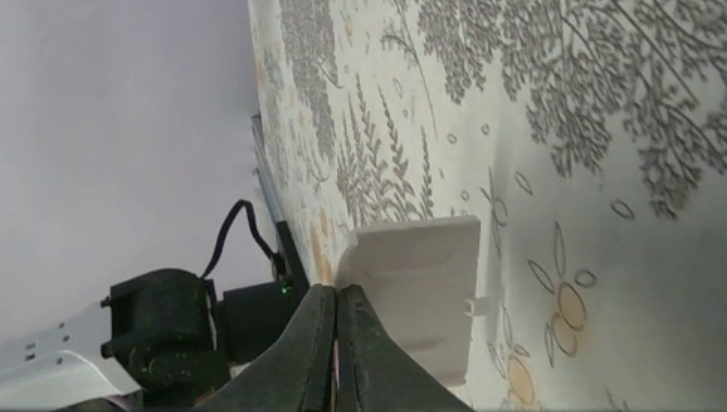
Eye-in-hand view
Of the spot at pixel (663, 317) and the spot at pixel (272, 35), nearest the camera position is the spot at pixel (663, 317).
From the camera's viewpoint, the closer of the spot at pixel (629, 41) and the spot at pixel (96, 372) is the spot at pixel (629, 41).
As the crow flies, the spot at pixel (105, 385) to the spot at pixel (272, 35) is 293 mm.
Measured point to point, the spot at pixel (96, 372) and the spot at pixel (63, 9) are 386 mm apart.
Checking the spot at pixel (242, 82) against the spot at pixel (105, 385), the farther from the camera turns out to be the spot at pixel (242, 82).
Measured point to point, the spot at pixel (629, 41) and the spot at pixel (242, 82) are 681 mm apart.
